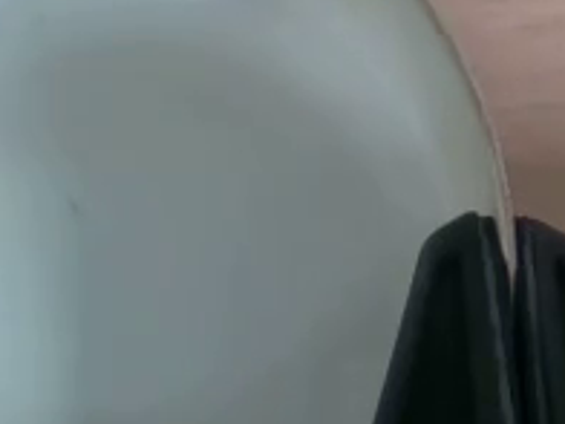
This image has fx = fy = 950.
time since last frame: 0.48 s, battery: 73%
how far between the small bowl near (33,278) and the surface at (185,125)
Looks like 3.7 cm.
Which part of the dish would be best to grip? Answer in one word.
Rim
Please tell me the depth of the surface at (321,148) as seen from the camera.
I'd estimate 15.5 cm.
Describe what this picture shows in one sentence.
A blurry close-up shows black gripper fingers at the edge of a pale, smooth dish, with a brownish surface visible in the top right corner.
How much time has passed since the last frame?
0.48 s
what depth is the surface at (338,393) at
Depth: 15.1 cm.
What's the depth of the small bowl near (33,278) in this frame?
Somewhere near 16.9 cm.
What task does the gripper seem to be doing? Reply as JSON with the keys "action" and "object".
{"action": "gripping by the rim", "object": "white dish"}
